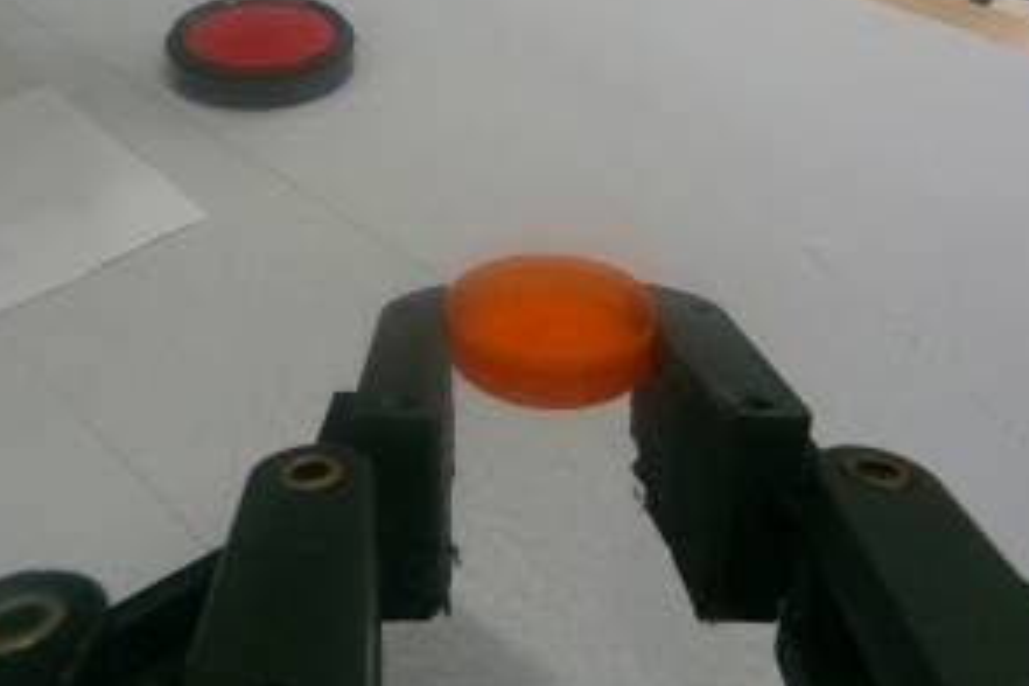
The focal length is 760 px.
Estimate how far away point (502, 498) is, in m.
0.165
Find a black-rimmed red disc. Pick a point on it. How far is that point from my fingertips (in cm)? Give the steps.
Where the fingertips would meet: pixel (538, 351), depth ≈ 11.2 cm
Black-rimmed red disc: pixel (260, 47), depth ≈ 27.7 cm
Forward = object depth - fingertip depth = 27.7 - 11.2 = 16.5 cm
Right of the fingertips ≈ -8.8 cm
Down from the fingertips ≈ -10.1 cm
Distance = √(forward² + right² + down²) = √(16.5² + (-8.8)² + (-10.1)²) = 21.3 cm
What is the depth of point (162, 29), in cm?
30.7
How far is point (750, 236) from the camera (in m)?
0.234
